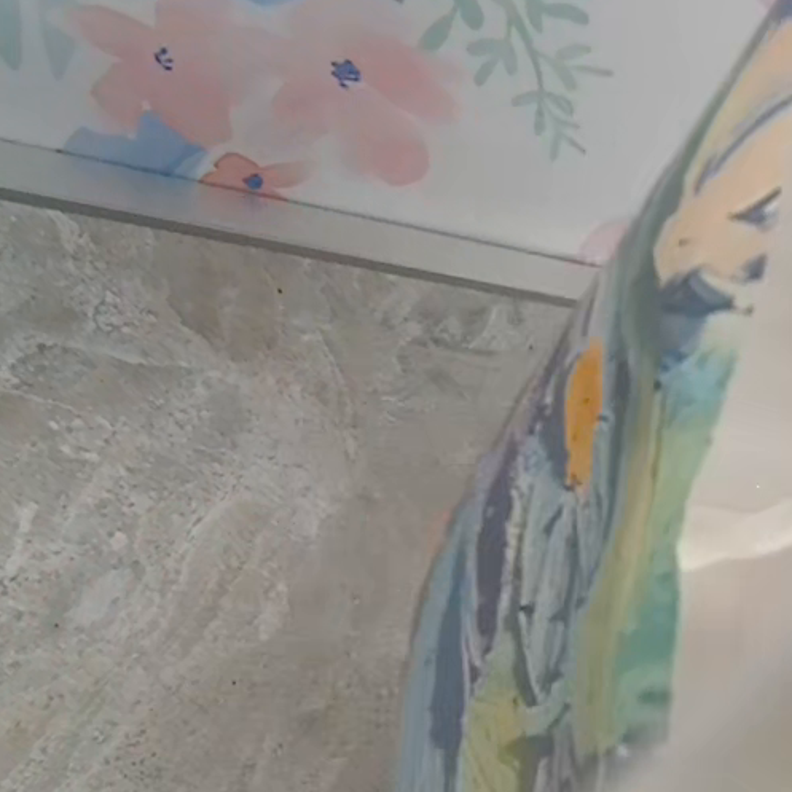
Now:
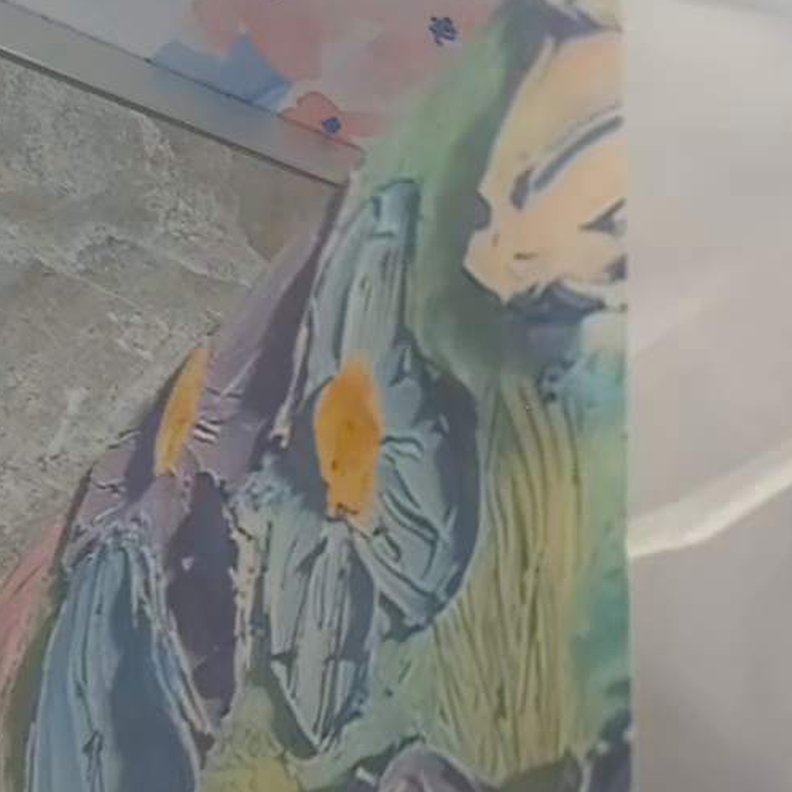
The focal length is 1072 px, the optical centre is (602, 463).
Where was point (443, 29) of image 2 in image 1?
[346, 72]
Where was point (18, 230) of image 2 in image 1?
out of view
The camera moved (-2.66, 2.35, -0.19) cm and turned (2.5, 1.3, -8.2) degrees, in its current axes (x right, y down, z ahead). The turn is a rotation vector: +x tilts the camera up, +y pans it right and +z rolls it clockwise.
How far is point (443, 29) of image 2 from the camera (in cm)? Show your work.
Same point in image 1: (346, 72)
Lens distortion: small, but non-square pixels can throw off triangulation
Depth: about 43.3 cm
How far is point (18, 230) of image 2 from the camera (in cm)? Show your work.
Same point in image 1: out of view, so can't triangulate
Depth: about 36.5 cm
